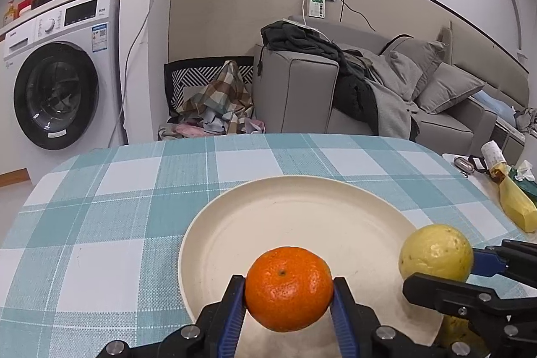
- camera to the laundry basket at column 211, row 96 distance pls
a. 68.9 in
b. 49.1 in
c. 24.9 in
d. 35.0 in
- b
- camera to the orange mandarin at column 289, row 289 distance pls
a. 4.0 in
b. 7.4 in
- a
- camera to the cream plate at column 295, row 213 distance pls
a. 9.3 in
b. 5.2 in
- a
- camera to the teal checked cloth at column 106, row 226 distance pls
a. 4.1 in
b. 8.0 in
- b
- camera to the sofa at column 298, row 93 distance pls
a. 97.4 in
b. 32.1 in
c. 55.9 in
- b
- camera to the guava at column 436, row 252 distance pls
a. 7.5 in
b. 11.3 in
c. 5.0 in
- c
